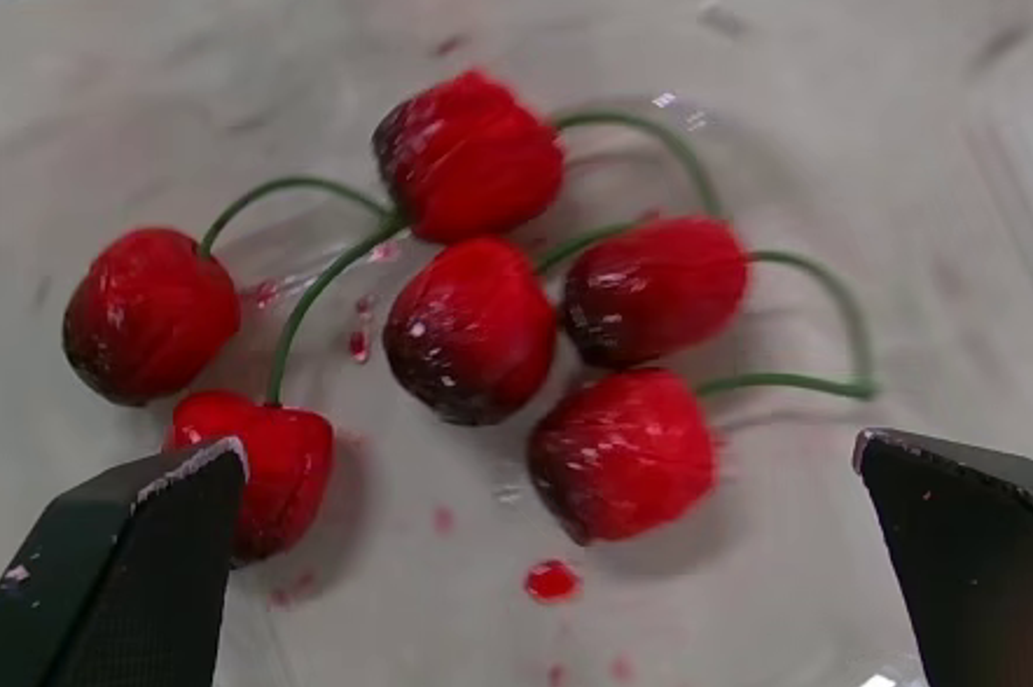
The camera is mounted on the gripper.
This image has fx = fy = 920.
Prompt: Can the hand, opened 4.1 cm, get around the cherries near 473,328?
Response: Yes

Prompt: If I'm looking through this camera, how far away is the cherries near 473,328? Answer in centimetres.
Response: About 14.6 cm

